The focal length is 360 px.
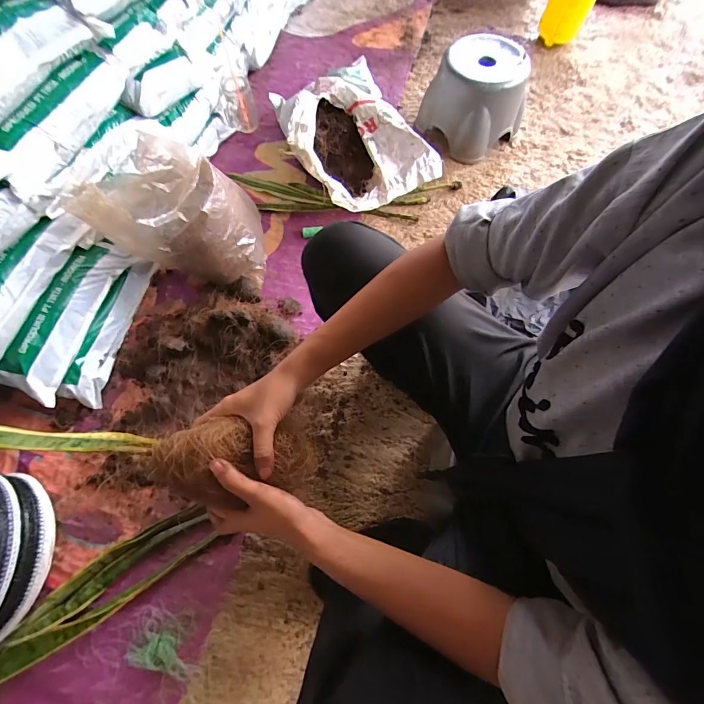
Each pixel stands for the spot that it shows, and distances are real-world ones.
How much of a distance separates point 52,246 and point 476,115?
94.4 centimetres

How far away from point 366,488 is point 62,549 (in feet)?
1.78

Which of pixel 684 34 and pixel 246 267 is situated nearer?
pixel 246 267

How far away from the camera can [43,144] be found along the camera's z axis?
23.34 inches

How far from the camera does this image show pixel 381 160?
0.87 meters

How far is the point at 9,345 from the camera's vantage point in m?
0.61

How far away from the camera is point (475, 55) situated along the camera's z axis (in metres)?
0.85

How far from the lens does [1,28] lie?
0.51m

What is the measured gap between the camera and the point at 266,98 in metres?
1.06

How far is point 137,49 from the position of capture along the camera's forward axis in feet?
2.35

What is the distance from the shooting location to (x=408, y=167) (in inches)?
34.48

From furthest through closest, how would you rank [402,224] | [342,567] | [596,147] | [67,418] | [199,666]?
[596,147] > [402,224] > [67,418] > [199,666] > [342,567]

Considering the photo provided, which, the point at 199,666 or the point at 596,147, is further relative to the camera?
the point at 596,147

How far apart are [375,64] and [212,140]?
1.753 feet

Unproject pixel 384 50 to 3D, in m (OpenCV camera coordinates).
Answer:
(0.098, -0.921, 1.107)

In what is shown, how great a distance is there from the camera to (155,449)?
351 mm

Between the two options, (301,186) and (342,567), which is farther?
(301,186)

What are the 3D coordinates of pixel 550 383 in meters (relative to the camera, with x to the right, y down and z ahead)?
(0.157, 0.025, 0.285)

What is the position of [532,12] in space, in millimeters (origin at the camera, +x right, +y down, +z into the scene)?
(585, -1102, 1178)

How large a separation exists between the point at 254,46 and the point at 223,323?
894 millimetres

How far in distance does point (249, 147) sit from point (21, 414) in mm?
850

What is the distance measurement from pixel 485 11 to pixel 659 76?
0.57m

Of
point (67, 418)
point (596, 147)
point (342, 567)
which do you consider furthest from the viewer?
point (596, 147)
